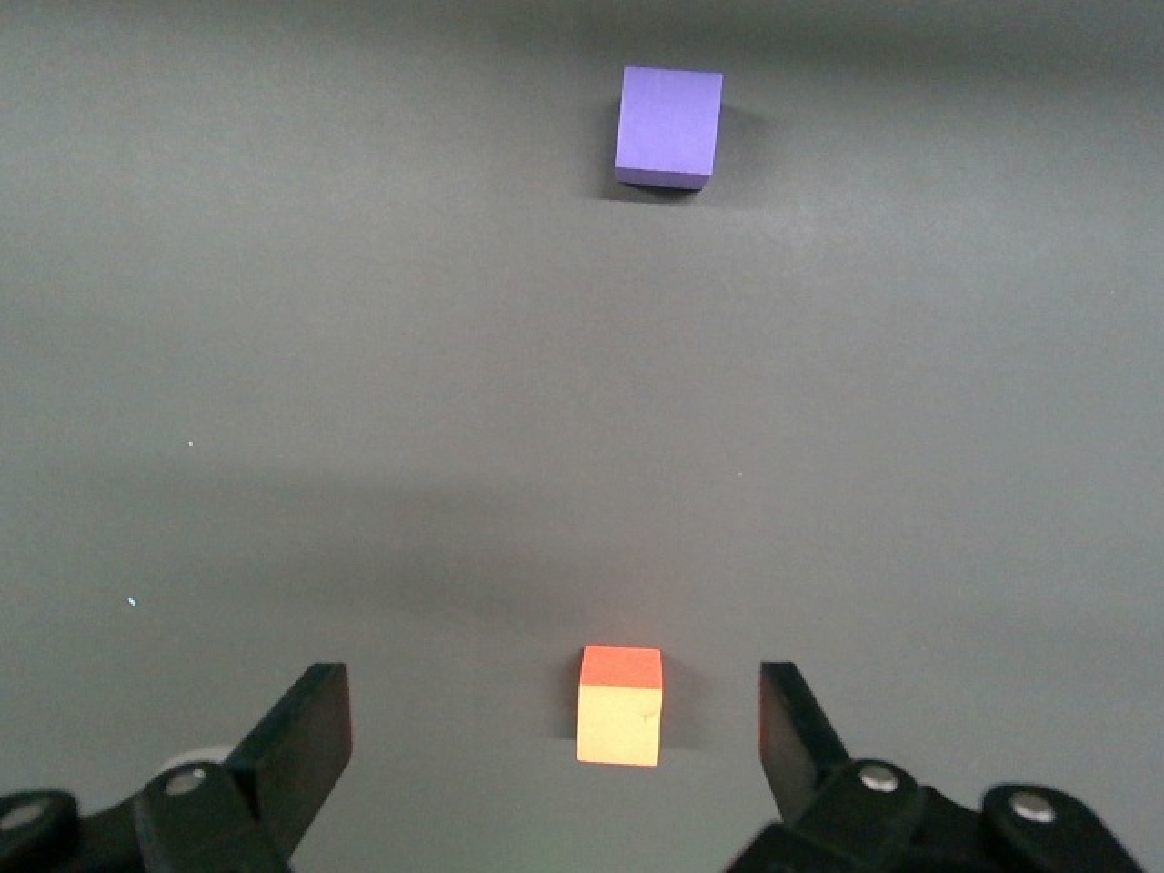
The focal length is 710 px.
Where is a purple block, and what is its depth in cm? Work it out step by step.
Pixel: (668, 119)
Edges: (619, 123), (716, 132)
Size in pixels = √((716 − 619)² + (132 − 123)²) = 97 px
Physical size ≈ 6.0 cm
Depth = focal length × physical size ÷ size in pixels = 710 × 6.0 ÷ 97 = 43.9 cm
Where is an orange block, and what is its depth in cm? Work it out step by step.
Pixel: (621, 692)
Edges: (617, 762), (622, 648)
Size in pixels = √((622 − 617)² + (762 − 648)²) = 114 px
Physical size ≈ 8.2 cm
Depth = focal length × physical size ÷ size in pixels = 710 × 8.2 ÷ 114 = 51.1 cm
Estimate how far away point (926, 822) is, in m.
0.099
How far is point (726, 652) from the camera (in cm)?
55.2
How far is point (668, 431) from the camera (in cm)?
52.3
